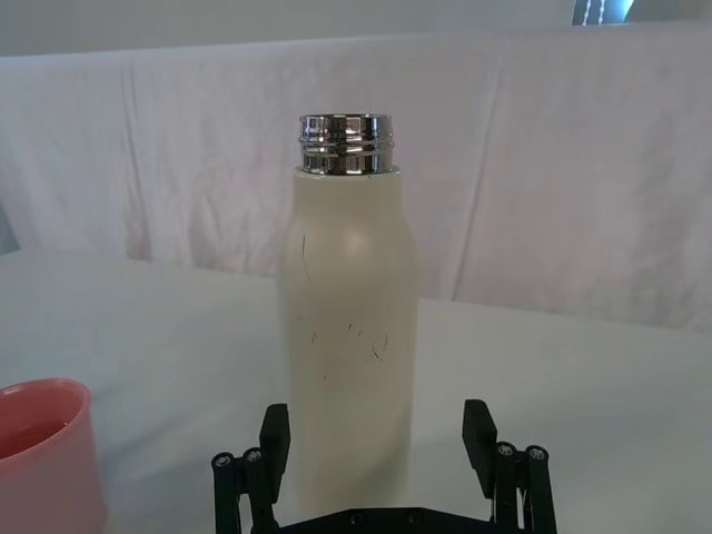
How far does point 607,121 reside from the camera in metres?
0.472

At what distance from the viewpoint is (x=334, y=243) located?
6.02 inches

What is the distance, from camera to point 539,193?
1.697 feet

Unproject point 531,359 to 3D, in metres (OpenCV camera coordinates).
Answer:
(0.165, 0.082, 0.419)

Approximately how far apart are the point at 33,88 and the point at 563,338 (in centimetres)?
87.7

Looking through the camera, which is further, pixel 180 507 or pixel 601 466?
pixel 601 466

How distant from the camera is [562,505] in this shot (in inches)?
10.43

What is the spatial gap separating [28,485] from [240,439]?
0.445 feet

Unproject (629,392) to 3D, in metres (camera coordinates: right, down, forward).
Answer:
(0.230, 0.101, 0.370)

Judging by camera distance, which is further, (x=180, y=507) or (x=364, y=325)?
(x=180, y=507)

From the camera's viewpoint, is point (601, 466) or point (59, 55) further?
point (59, 55)

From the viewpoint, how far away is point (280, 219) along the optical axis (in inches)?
25.62

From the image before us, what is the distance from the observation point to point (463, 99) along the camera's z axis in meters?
0.509

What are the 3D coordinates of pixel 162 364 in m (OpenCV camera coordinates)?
(-0.186, 0.086, 0.413)

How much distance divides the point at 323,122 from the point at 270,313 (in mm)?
394

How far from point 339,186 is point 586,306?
494 millimetres

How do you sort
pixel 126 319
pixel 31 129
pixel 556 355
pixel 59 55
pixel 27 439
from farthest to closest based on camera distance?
pixel 31 129, pixel 59 55, pixel 126 319, pixel 556 355, pixel 27 439

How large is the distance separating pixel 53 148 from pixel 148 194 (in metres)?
0.201

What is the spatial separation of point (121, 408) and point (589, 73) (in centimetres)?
55.6

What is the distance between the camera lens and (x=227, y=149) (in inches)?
25.19

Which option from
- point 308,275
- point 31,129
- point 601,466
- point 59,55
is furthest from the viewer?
point 31,129

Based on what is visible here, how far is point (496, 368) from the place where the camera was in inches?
15.95

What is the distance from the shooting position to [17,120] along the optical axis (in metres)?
0.748
